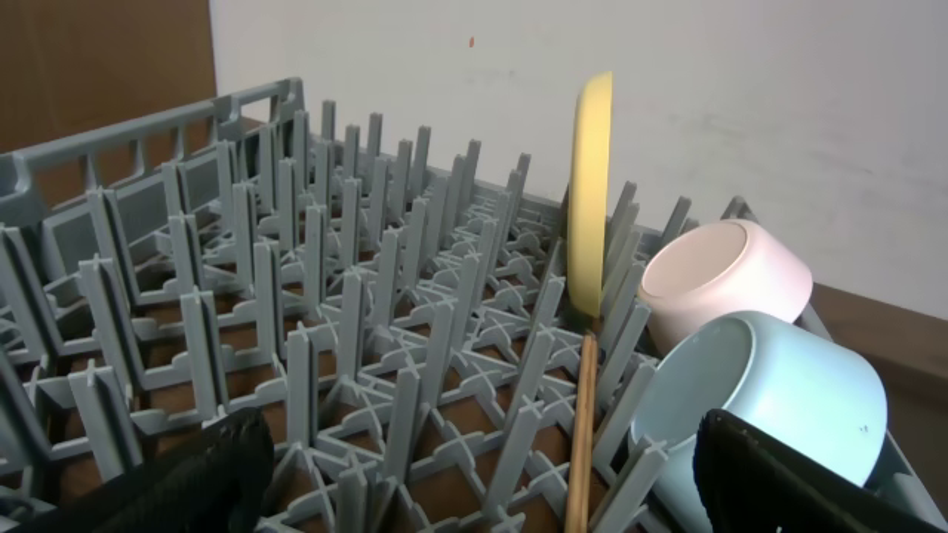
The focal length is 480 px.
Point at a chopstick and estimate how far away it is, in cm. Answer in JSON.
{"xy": [578, 496], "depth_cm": 24.4}
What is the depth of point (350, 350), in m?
0.283
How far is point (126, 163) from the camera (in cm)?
35.6
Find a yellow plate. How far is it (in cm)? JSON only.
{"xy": [594, 105], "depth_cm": 28.9}
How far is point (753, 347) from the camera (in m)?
0.207
